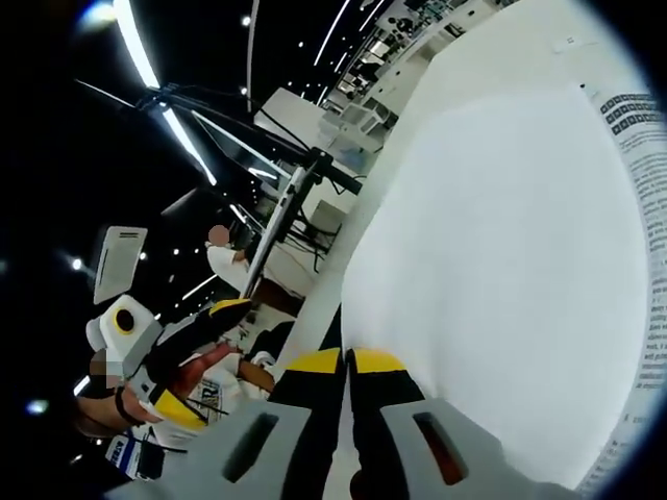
Distance from the page at <500, 261> to the spot at <441, 278> (millimetres)?
It comes to 49 millimeters.

In three-dimensional space, how far apart are the spot at <521, 177> and the spot at <501, 384> (millimetres)?
Close to 135 millimeters.

What is the distance between the camera and the page at <500, 261> (millimetres)?
The camera is 108 millimeters from the page at <500, 261>.

